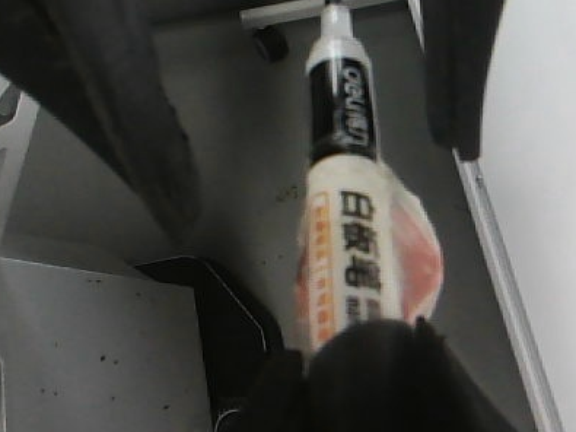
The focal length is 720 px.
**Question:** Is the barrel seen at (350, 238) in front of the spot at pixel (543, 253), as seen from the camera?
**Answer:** yep

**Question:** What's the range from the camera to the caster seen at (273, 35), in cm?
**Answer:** 126.7 centimetres

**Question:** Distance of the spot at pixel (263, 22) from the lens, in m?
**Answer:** 1.271 metres

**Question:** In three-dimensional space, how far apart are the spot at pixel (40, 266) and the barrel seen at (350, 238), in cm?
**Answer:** 57.2 centimetres

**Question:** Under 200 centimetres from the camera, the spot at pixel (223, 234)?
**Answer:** yep

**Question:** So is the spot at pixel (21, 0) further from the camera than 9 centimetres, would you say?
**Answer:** yep

